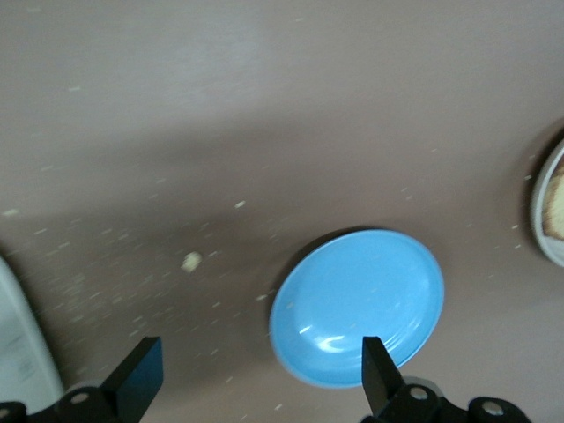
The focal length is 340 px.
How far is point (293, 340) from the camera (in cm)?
38.3
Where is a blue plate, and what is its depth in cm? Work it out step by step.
Location: (371, 282)
Edge pixels: (273, 345), (439, 269)
Size in pixels = √((439 - 273)² + (345 - 269)²) = 183 px
Real size ≈ 20.1 cm
Distance = focal length · real size / size in pixels = 340 · 20.1 / 183 = 37.3 cm
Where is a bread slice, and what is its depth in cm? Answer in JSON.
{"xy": [549, 215], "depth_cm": 38.5}
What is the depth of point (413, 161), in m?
0.355
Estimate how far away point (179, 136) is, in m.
0.302
